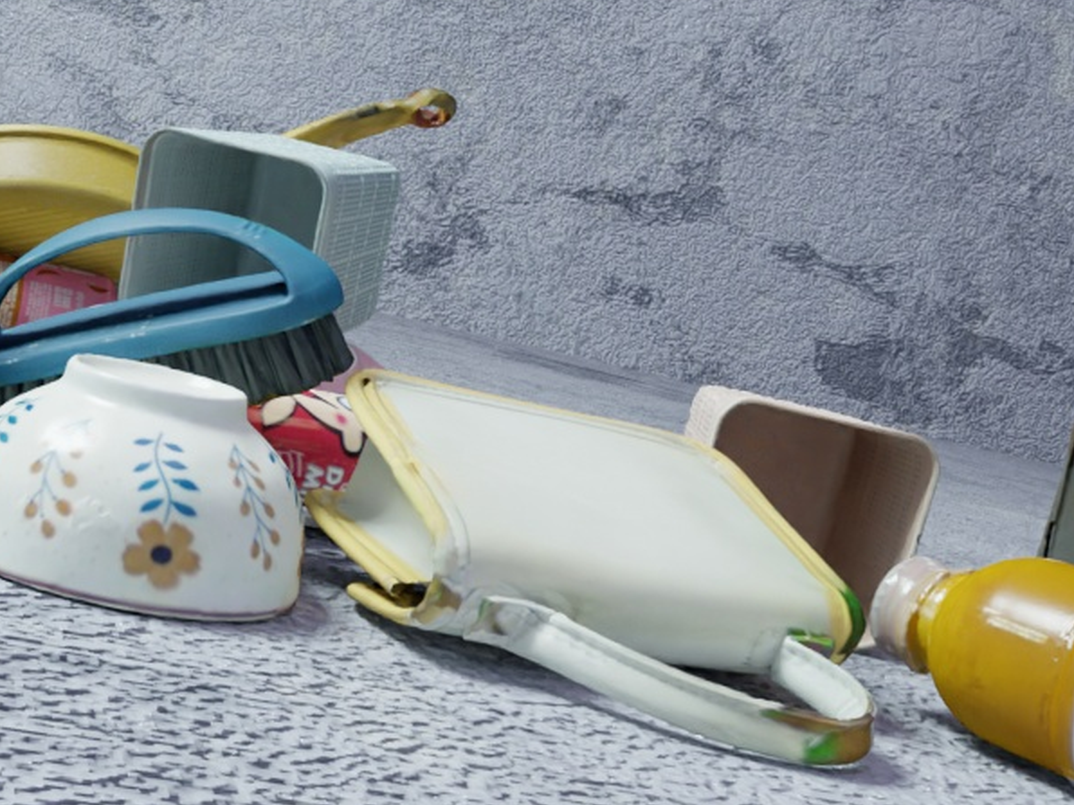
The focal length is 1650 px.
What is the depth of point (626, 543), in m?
0.499
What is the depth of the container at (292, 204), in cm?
75.5
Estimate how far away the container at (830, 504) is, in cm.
70.9
